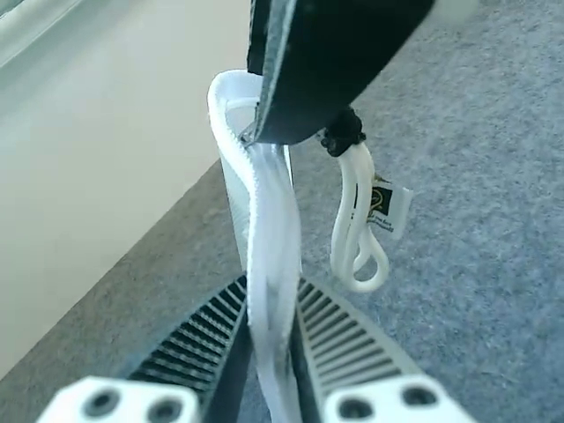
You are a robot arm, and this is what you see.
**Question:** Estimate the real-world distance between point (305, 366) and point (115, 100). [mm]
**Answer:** 486 mm

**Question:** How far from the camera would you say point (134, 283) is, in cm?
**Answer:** 47.6 cm

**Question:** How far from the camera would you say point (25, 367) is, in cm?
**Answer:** 48.1 cm

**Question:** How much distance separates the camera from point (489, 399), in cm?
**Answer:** 22.0 cm

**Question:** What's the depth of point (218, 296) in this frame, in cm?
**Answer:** 11.1 cm

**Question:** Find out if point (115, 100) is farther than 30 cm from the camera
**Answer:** Yes

